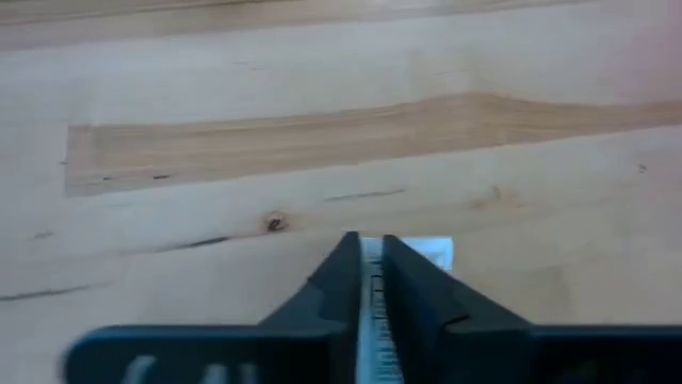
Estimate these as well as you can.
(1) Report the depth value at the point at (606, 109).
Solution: 120 mm.
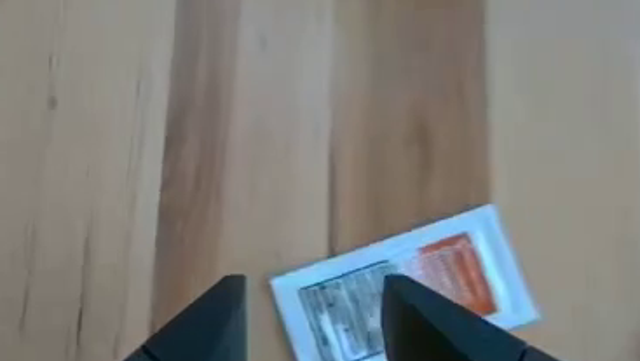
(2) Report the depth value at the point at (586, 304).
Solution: 164 mm.
